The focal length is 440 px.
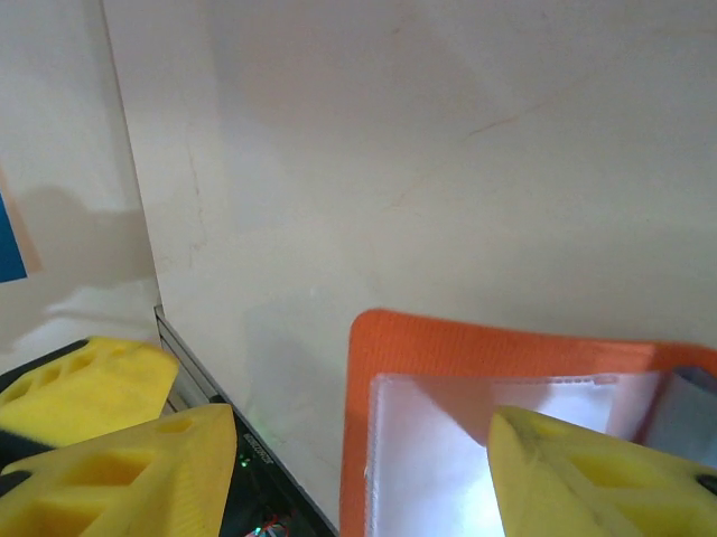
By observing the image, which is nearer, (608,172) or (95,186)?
(608,172)

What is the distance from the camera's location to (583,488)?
61 millimetres

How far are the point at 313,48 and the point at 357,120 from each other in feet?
0.131

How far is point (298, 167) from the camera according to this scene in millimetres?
211

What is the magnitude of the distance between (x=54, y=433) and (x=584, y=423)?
173mm

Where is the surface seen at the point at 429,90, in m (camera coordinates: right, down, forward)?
(0.023, -0.056, 0.138)

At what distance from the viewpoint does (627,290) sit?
105 millimetres

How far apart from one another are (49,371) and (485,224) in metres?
0.161

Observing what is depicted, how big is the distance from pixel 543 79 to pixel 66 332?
0.601 meters

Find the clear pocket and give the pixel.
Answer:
(436, 448)

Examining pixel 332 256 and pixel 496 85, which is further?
pixel 332 256

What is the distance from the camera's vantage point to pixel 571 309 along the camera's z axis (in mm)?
117

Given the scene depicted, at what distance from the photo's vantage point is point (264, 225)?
258 mm

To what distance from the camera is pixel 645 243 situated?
0.099 meters

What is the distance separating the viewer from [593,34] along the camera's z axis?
0.097 m

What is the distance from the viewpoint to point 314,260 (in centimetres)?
22.1

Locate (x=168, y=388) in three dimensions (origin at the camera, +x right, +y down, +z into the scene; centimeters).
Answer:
(-7.0, 4.5, 16.3)

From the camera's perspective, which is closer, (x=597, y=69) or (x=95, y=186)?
(x=597, y=69)
